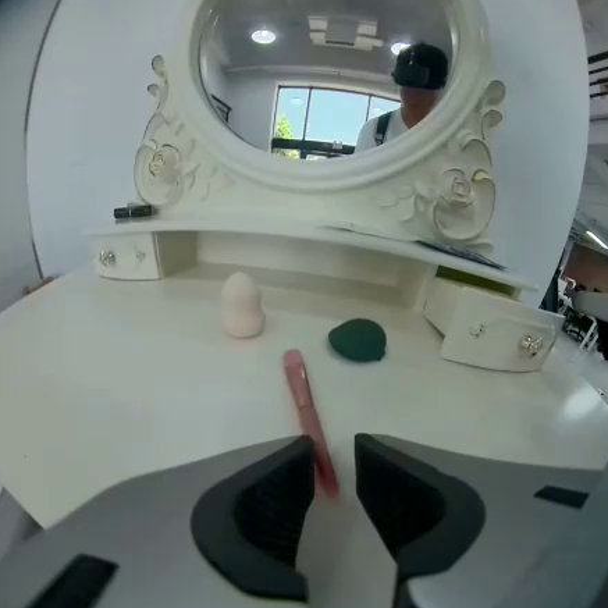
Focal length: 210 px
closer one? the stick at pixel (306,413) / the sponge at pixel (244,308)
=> The stick is closer.
